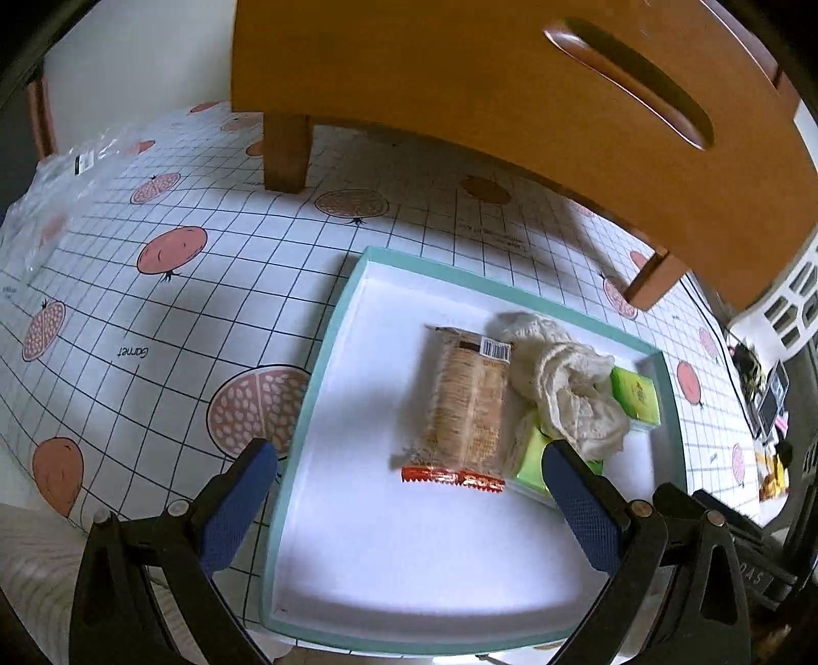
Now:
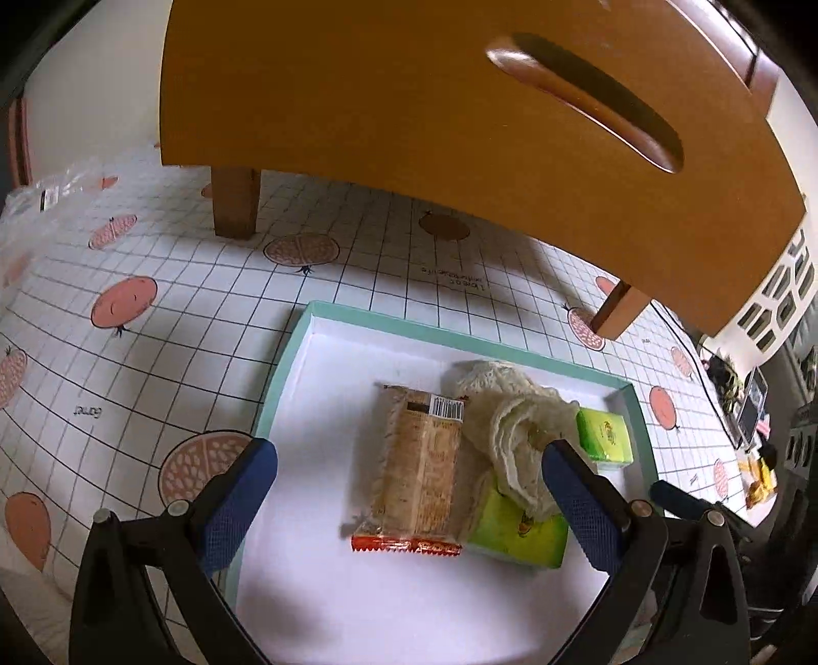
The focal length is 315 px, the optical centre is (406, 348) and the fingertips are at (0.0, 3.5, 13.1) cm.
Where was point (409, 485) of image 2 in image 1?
[460, 417]
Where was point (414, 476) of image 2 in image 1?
[465, 409]
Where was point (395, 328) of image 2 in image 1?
[446, 275]
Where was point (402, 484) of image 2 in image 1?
[453, 416]
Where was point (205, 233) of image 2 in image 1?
[254, 187]
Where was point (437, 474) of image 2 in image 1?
[486, 409]
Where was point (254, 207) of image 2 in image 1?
[305, 163]
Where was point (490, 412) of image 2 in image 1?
[534, 356]
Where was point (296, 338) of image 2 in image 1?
[352, 281]
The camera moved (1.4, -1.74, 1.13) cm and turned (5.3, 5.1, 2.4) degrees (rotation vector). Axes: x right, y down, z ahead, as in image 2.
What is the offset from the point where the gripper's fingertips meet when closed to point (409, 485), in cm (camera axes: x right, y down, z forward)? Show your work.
Same point in image 1: (460, 417)
Lens distortion: too large to triangulate
Depth ≈ 14.4 cm
Right of the camera ≈ 0.1 cm
Down from the camera ≈ 6.7 cm
From the fingertips = (right, down, depth) - fingertips = (0.1, 6.7, 14.4) - (0.0, 3.5, 13.1) = (0.1, 3.2, 1.3) cm
Between the fingers? no
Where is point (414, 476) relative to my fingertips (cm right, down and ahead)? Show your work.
Same point in image 1: (465, 409)
Lens distortion: too large to triangulate
Depth ≈ 14.7 cm
Right of the camera ≈ 0.4 cm
Down from the camera ≈ 6.3 cm
From the fingertips = (right, down, depth) - fingertips = (0.4, 6.3, 14.7) - (0.0, 3.5, 13.1) = (0.4, 2.8, 1.6) cm
Between the fingers? no
